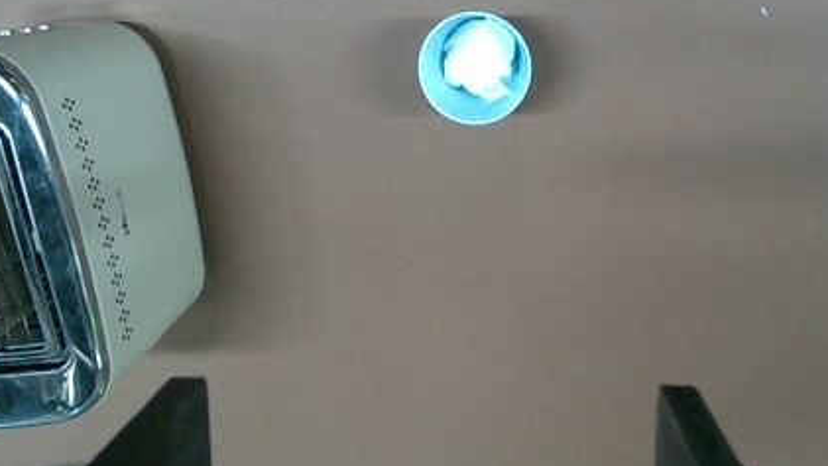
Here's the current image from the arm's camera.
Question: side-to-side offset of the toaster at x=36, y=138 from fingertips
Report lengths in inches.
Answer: 10.0 inches left

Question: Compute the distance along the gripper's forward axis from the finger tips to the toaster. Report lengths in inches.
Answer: 11.3 inches

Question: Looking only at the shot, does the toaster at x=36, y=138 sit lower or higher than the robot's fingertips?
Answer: higher

